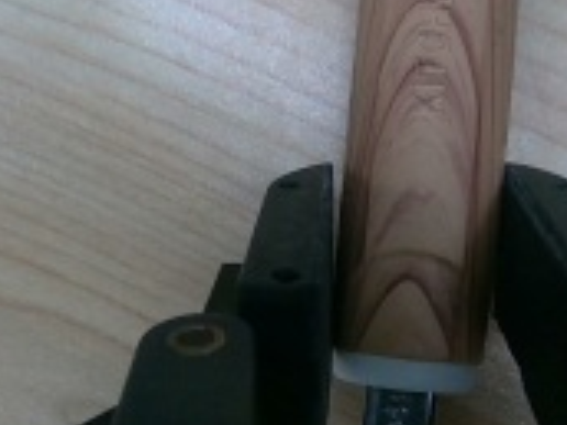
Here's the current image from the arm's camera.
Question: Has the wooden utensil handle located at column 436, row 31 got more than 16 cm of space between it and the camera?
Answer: no

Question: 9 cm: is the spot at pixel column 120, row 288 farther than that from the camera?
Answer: yes

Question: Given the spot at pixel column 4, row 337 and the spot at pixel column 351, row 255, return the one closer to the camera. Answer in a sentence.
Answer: The spot at pixel column 351, row 255 is the nearer one.

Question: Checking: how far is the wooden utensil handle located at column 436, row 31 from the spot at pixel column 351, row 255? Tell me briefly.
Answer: Looks like 2.9 cm.

